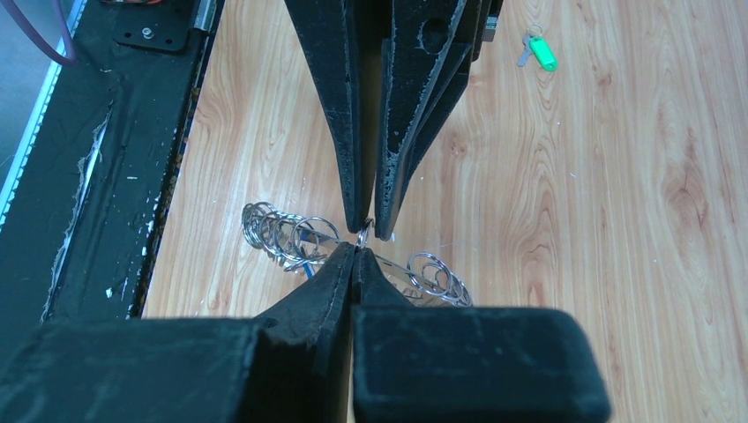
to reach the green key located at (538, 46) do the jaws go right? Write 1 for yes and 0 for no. 1
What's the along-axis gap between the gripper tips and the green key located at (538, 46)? 368 mm
